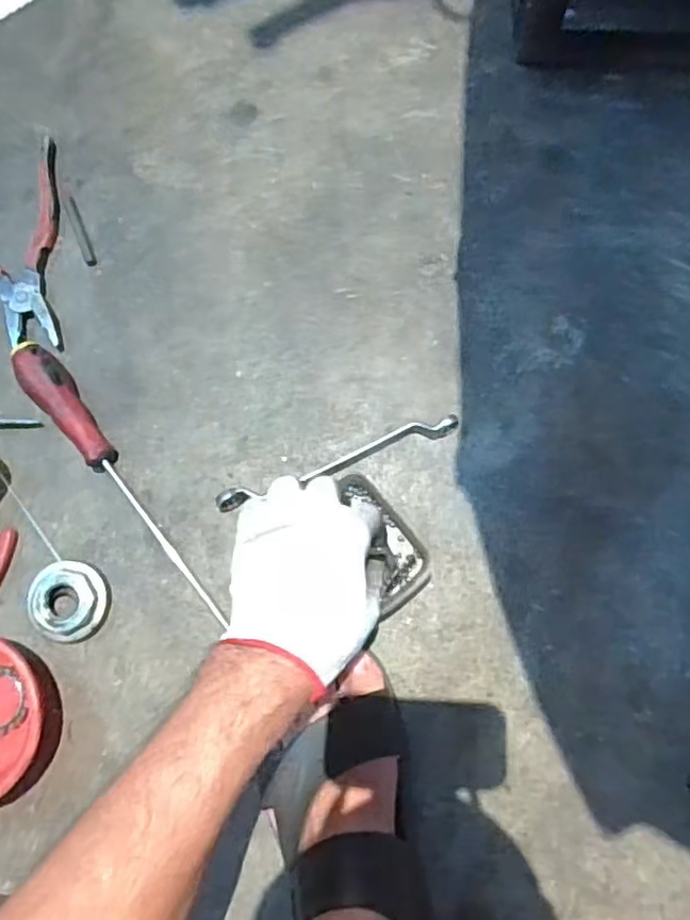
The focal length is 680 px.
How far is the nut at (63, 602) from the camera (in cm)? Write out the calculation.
Edges: (26, 602), (111, 602)
Real size parallel to the image plane ≈ 6.4 cm
Size in pixels = 111 − 26 = 85 px
Distance from the camera = focal length × real size ÷ size in pixels = 680 × 6.4 ÷ 85 = 51.2 cm
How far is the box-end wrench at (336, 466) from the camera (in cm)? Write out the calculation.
Edges: (215, 505), (457, 419)
Real size parallel to the image plane ≈ 20.0 cm
Size in pixels = √((457 − 215)² + (505 − 419)²) = 257 px
Distance from the camera = focal length × real size ÷ size in pixels = 680 × 20.0 ÷ 257 = 52.9 cm
